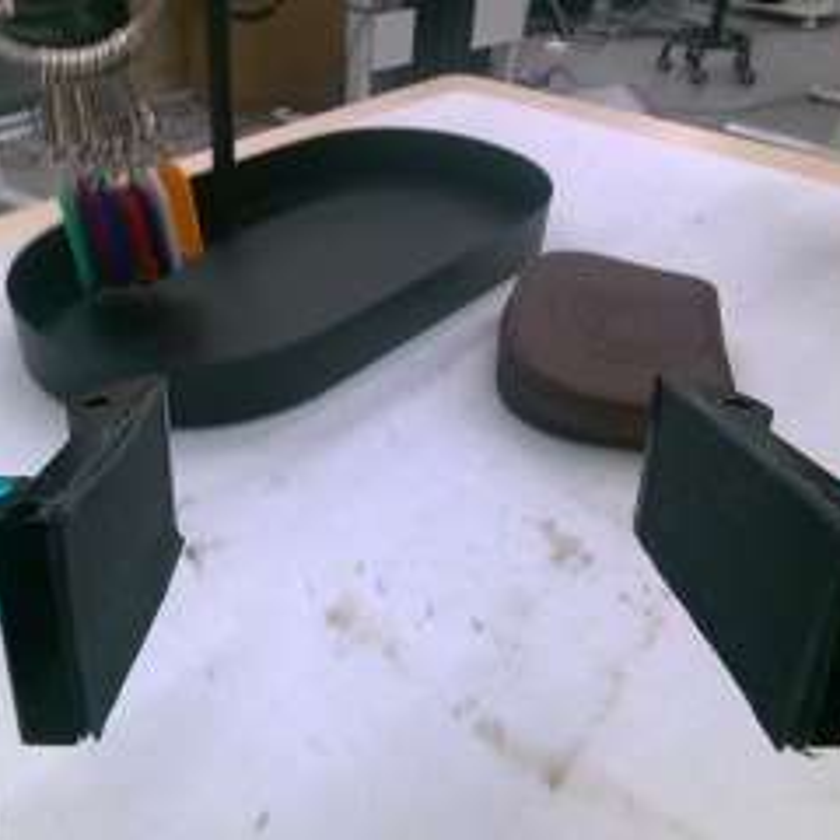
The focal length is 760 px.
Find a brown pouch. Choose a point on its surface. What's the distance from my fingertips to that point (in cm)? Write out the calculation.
Where the fingertips would meet: at (404, 470), depth ≈ 11.4 cm
Brown pouch: at (610, 323), depth ≈ 29.6 cm
Ahead = object depth - fingertip depth = 29.6 - 11.4 = 18.2 cm
Right of the fingertips ≈ 9.6 cm
Down from the fingertips ≈ -4.5 cm
Straight-line distance = sqrt(ahead^2 + right^2 + down^2) = sqrt(18.2^2 + 9.6^2 + (-4.5)^2) = 21.1 cm
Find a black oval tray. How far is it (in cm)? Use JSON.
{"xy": [386, 218], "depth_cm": 43.3}
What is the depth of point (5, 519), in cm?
7.1
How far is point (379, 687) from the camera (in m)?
0.200
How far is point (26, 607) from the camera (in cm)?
7.4
